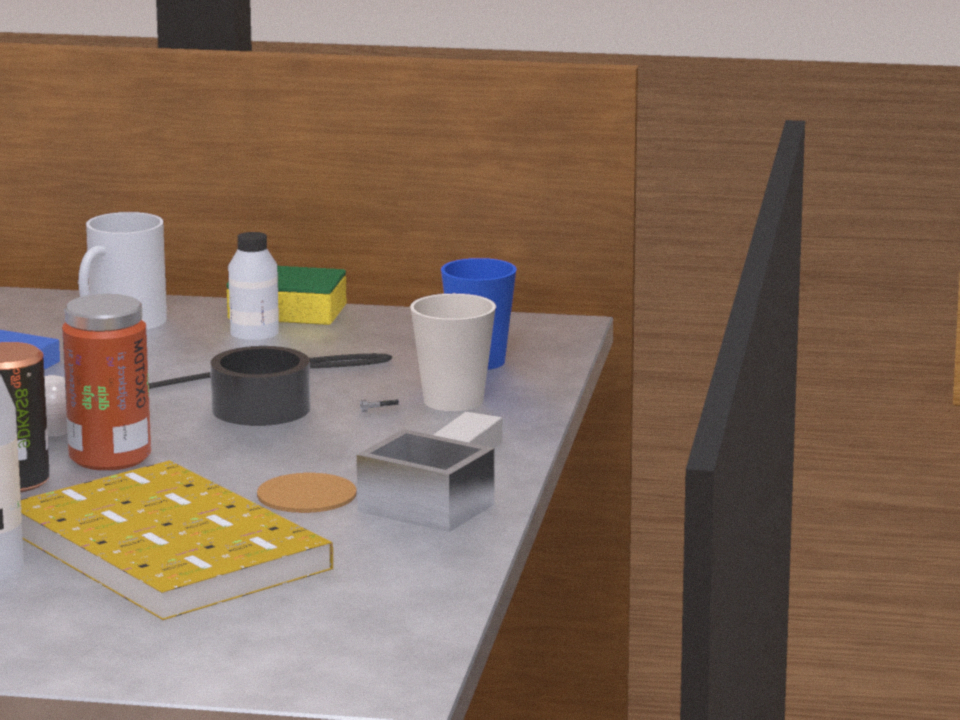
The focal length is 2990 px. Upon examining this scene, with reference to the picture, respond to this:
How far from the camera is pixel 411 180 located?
3199 millimetres

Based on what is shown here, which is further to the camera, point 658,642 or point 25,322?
point 658,642

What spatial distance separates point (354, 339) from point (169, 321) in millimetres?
204

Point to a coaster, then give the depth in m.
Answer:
(306, 492), 2.631 m

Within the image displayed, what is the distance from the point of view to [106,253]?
10.005 feet

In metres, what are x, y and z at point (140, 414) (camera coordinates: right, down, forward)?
(-0.305, 0.049, 2.689)

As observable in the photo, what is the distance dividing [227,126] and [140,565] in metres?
0.90

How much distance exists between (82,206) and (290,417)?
0.57m

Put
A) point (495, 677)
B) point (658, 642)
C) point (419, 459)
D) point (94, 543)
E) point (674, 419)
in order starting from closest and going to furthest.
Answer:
1. point (94, 543)
2. point (419, 459)
3. point (495, 677)
4. point (658, 642)
5. point (674, 419)

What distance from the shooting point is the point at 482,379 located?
2846 millimetres

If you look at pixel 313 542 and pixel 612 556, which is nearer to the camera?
pixel 313 542

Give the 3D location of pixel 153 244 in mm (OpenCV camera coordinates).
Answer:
(-334, -118, 3059)

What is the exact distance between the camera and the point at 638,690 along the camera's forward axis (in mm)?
3805

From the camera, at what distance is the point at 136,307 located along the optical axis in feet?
8.75

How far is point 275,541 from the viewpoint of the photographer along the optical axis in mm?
2469

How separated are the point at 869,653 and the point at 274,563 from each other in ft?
5.37

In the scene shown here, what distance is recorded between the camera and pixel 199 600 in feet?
7.87

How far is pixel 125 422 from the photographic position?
8.788 ft

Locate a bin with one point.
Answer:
[426,480]
